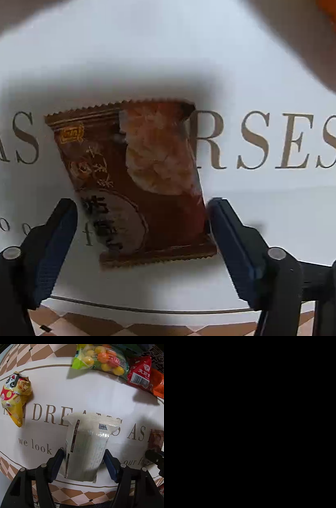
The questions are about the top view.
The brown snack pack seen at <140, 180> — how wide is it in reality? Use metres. Looks like 0.059 metres.
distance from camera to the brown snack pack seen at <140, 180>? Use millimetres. Its depth is about 112 millimetres.
